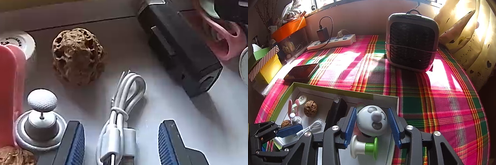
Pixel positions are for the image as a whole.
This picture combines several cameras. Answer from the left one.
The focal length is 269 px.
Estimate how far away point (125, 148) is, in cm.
12.1
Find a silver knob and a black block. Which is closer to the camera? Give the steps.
Silver knob: pixel (41, 124), depth ≈ 10.8 cm
Black block: pixel (179, 46), depth ≈ 14.6 cm
Comparison: 10.8 < 14.6
Closer: silver knob
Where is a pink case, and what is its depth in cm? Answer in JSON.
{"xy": [1, 92], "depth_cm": 10.6}
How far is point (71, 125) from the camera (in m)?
0.114
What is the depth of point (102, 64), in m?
0.142
